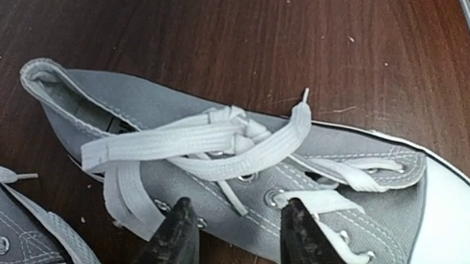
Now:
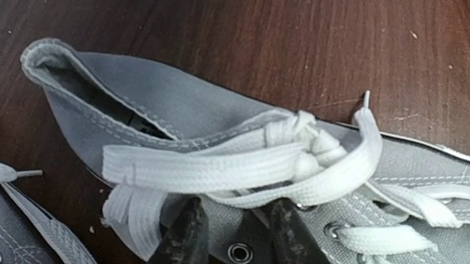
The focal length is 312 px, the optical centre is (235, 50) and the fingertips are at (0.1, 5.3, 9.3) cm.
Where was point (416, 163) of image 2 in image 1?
[346, 144]
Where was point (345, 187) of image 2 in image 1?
[272, 159]
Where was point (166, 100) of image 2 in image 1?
[137, 104]
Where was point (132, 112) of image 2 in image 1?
[110, 115]
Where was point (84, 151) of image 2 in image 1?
[73, 148]
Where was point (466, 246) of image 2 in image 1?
[394, 210]
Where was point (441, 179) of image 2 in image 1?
[369, 156]
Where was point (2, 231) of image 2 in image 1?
[8, 220]
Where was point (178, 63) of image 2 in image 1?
[148, 76]
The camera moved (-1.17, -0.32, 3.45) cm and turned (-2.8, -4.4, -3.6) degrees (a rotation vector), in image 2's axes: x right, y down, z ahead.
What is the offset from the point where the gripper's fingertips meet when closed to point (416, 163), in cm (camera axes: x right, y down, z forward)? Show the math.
In image 1: (346, 144)
Lens distortion: too large to triangulate
Depth ≈ 10.9 cm
Right of the camera ≈ 7.5 cm
Down from the camera ≈ 4.7 cm
Offset = (right, down, depth) − fingertips = (7.5, 4.7, 10.9) − (0.1, 5.3, 9.3) = (7.4, -0.6, 1.6) cm
Would closing now pinch that exact spot? no
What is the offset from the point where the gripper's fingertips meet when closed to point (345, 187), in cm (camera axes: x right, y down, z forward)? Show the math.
In image 1: (272, 159)
Lens distortion: too large to triangulate
Depth ≈ 8.4 cm
Right of the camera ≈ 3.3 cm
Down from the camera ≈ 4.1 cm
Offset = (right, down, depth) − fingertips = (3.3, 4.1, 8.4) − (0.1, 5.3, 9.3) = (3.2, -1.2, -0.9) cm
Would closing now pinch that exact spot? maybe
